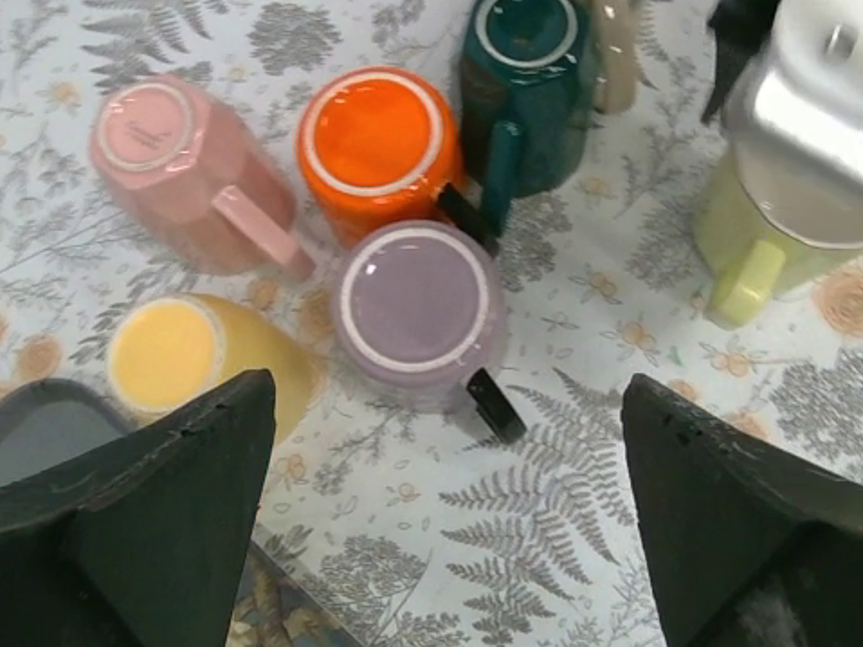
farther from the fingertips — the orange mug @ [381, 157] or the black handle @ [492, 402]?
=> The orange mug
If the gripper travels 5.4 cm the way it's pointing, do its fingertips pass the point level with the yellow mug @ [181, 346]? Write 1 for yes and 0 for no.
=> 0
Getting the yellow mug @ [181, 346] to the black handle means moving it which way on screen, right or left?
=> Right
